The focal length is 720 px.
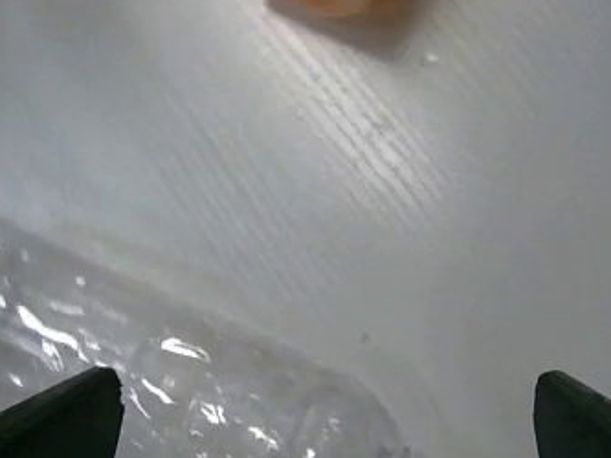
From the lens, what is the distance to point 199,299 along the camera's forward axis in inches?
11.28

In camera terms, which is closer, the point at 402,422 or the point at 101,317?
the point at 402,422

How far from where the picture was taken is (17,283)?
303 mm

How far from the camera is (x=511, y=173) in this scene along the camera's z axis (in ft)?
0.875

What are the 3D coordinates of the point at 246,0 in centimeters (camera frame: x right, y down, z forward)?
(-2.3, -8.9, 29.4)

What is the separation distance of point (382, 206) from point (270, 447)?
0.103m

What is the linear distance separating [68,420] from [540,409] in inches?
3.53

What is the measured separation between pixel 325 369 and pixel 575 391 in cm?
15.8

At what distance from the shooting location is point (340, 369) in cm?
27.2

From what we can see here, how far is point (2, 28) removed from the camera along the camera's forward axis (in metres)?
0.315

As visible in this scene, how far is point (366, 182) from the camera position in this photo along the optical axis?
277 mm

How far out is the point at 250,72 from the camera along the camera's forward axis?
0.955 ft

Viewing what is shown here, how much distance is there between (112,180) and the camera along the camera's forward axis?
29.9 cm

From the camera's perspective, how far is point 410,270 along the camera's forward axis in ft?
0.888

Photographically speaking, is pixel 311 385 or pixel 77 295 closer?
pixel 311 385

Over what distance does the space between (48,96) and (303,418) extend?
16.8 cm

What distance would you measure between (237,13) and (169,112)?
47 millimetres

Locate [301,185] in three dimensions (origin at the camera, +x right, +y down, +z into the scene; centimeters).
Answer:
(-0.1, -1.6, 28.3)

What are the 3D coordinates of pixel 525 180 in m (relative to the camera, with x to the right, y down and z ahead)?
(0.082, -0.018, 0.265)

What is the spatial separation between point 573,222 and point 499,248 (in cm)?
2.8

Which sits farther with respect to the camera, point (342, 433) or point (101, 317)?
point (101, 317)
